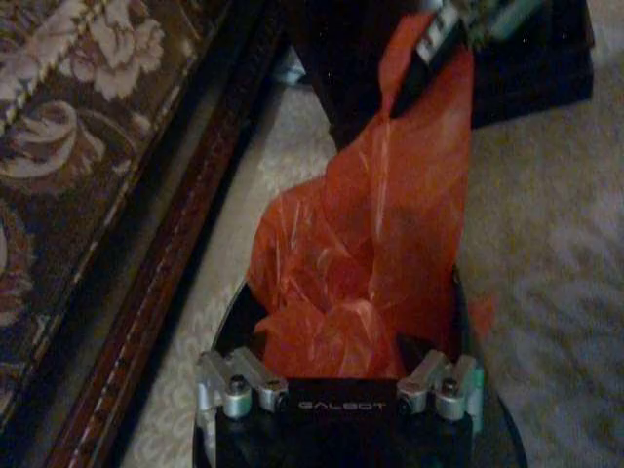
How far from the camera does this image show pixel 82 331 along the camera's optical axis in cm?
58.1

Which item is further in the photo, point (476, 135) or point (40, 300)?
point (476, 135)

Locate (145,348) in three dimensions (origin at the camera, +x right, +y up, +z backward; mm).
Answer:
(-357, -173, -661)

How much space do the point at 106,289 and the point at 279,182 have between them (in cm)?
42.3

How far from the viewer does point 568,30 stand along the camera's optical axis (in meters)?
0.473

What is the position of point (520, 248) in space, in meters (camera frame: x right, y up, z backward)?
(0.285, -0.010, -0.441)

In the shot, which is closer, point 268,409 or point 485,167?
point 268,409

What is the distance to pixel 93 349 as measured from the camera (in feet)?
1.951

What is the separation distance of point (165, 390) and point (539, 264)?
2.427 feet

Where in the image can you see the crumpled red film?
[361,283]

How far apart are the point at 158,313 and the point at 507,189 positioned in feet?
2.274

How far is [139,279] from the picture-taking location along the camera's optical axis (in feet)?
2.209

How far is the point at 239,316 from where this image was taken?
309 millimetres

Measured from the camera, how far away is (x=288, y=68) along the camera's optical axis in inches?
43.31

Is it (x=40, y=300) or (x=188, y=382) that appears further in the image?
(x=188, y=382)

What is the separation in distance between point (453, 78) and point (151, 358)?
2.691ft

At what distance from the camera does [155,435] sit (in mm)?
664

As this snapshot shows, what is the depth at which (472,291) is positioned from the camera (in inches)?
17.74
